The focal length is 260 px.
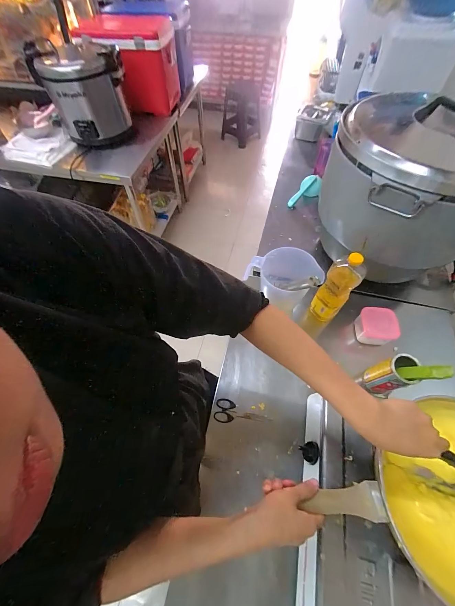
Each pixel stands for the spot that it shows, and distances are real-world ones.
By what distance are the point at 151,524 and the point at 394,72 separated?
2.028 meters

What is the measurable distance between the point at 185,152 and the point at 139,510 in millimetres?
2743

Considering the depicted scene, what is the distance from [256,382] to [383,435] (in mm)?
412

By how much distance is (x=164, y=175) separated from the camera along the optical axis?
7.260ft

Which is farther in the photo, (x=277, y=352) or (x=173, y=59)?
(x=173, y=59)

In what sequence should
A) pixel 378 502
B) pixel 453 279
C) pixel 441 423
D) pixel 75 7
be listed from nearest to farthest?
pixel 378 502 → pixel 441 423 → pixel 453 279 → pixel 75 7

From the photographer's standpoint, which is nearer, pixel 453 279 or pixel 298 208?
pixel 453 279

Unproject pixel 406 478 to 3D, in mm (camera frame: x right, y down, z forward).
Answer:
(324, 318, 464)

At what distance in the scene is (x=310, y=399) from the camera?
654 millimetres

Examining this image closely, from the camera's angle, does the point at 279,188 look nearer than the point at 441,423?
No

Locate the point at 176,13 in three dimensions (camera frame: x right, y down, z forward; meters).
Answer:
(-0.296, -1.666, 1.476)

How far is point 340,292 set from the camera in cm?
67.8

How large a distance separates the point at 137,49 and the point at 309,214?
123.8cm

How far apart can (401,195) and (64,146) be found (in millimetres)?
1664

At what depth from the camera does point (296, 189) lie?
1180 mm

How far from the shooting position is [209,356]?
112.5cm

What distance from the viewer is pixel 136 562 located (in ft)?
1.035

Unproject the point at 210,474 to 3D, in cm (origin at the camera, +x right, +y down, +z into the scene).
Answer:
(-3.9, 39.1, 58.3)

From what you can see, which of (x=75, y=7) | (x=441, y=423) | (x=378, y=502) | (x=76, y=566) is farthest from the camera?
(x=75, y=7)

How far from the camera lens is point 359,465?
0.500m

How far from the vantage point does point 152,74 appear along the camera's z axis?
4.712 feet

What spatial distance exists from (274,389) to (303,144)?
135.2cm

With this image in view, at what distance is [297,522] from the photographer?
1.092 ft
